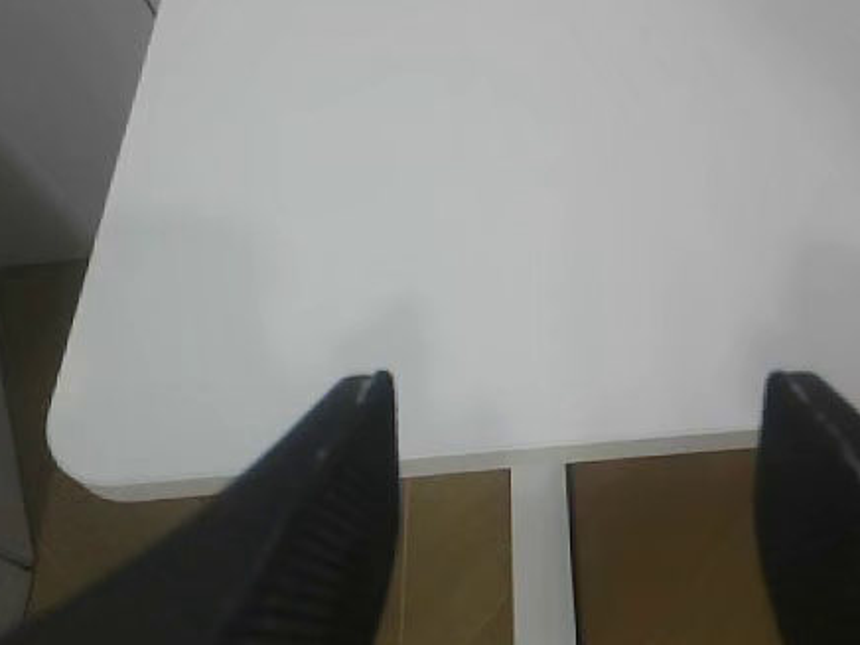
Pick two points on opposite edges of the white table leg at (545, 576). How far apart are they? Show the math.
Actual size ≈ 5.9 cm
Opposite edges: (512, 579), (571, 575)
Size in pixels = √((571 − 512)² + (579 − 575)²) = 59 px
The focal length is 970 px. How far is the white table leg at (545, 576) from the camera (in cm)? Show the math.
Distance from the camera = focal length × actual size ÷ size in pixels = 970 × 5.9 ÷ 59 = 97.0 cm
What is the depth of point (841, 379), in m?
0.34
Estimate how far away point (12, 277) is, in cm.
131.1
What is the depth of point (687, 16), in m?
0.44
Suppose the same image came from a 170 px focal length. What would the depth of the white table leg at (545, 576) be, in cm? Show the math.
Distance from the camera = focal length × actual size ÷ size in pixels = 170 × 5.9 ÷ 59 = 17.0 cm
